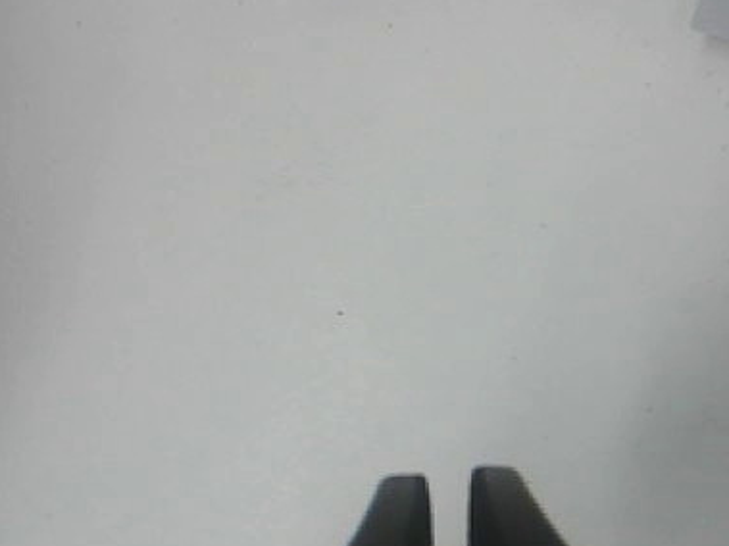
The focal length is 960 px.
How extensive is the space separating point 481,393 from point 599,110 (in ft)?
0.258

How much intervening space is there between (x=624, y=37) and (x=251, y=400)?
13.7cm

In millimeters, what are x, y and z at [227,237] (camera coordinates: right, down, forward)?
(-37, -10, 268)

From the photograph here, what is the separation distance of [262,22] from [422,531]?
0.197m

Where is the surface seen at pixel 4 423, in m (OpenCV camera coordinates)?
(-0.101, 0.043, 0.280)

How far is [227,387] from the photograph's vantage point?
0.263 metres

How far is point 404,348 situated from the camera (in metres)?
0.251

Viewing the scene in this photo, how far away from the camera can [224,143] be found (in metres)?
0.271

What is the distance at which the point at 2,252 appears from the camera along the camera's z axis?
286 mm

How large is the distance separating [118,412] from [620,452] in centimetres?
13.7

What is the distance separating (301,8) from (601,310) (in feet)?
0.381

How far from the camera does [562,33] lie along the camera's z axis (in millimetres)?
249

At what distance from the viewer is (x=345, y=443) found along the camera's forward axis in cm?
25.2

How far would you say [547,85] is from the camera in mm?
249

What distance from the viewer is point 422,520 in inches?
4.01

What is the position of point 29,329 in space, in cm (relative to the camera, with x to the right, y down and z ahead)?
(-9.5, 1.6, 28.1)

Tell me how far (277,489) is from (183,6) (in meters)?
0.137

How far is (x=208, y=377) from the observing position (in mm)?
265
